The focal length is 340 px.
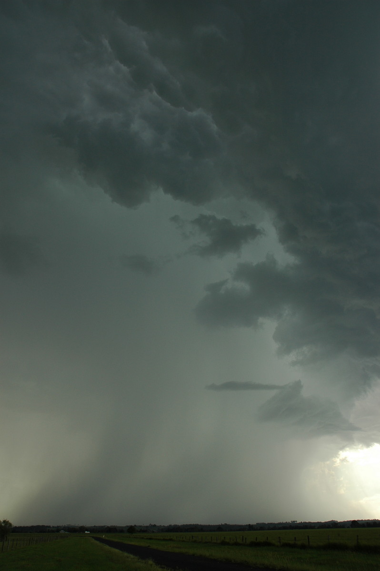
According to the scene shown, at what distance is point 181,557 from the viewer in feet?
130

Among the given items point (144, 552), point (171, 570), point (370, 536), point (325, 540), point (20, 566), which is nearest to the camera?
point (171, 570)

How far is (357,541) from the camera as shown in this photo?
4006cm

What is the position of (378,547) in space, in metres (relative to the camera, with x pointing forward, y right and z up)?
(37.44, 20.86, -29.02)

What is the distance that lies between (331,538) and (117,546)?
142 feet

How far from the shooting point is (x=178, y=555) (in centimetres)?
4266

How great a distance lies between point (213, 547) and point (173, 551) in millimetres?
7984

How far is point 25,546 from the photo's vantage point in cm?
6862

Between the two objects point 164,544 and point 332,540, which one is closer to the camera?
point 332,540

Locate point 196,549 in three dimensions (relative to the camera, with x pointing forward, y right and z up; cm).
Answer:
(5116, 97, -3994)

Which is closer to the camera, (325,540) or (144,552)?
(144,552)

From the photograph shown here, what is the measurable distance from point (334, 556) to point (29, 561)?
102ft

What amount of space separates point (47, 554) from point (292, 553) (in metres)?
31.3

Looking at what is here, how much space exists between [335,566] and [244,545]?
37079mm

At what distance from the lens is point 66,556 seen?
42.2 m

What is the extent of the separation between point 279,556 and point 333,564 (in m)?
8.88

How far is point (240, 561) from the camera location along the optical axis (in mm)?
32375

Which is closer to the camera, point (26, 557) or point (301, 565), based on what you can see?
point (301, 565)

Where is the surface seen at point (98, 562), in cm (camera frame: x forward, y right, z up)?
(3394, -918, -2773)

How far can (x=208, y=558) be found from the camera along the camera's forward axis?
37562 millimetres

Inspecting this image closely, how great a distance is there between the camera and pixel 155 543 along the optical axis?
3063 inches

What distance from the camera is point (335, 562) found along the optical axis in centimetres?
2977

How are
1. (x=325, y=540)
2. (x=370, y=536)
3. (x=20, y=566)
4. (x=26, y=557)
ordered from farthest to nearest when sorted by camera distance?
(x=370, y=536), (x=325, y=540), (x=26, y=557), (x=20, y=566)
